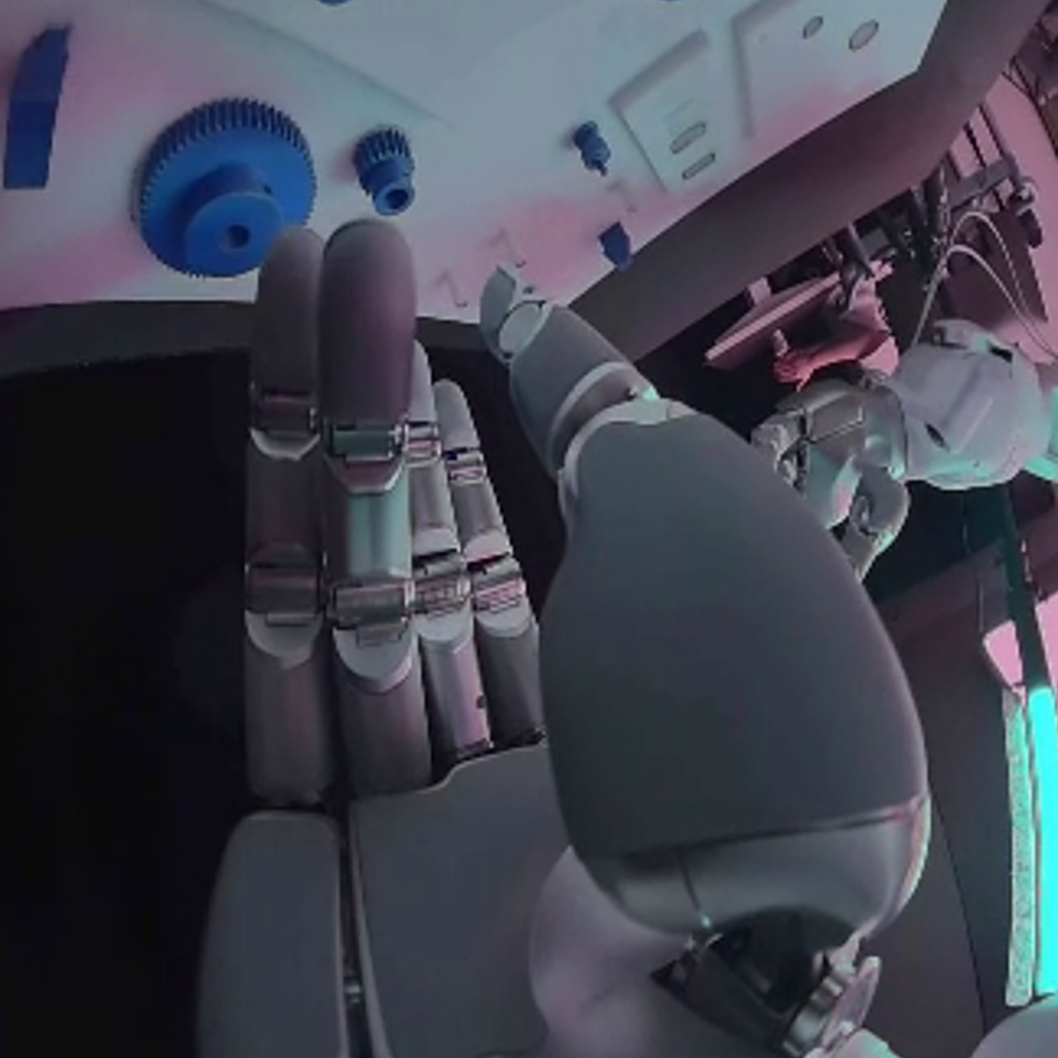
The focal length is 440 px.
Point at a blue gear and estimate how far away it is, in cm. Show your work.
Location: (386, 168)
Edge pixels: (375, 136), (401, 213)
Apparent span = √((401 − 375)² + (213 − 136)²) = 81 px
Real span ≈ 2.6 cm
Distance = focal length × real span / apparent span = 440 × 2.6 / 81 = 14.1 cm
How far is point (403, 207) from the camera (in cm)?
14.6
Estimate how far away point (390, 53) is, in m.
0.096
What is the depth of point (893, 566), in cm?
237.2
